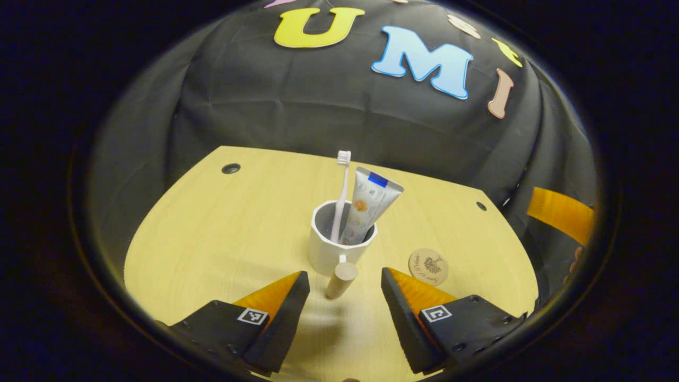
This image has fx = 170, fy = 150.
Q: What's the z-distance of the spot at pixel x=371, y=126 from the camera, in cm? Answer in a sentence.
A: The spot at pixel x=371, y=126 has a depth from the camera of 53.1 cm.
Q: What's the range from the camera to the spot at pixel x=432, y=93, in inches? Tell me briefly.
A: The spot at pixel x=432, y=93 sits 17.0 in from the camera.
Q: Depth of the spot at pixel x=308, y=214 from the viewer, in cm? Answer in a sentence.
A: The estimated depth of the spot at pixel x=308, y=214 from the camera is 31.1 cm.
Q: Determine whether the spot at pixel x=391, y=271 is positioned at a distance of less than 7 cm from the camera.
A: no
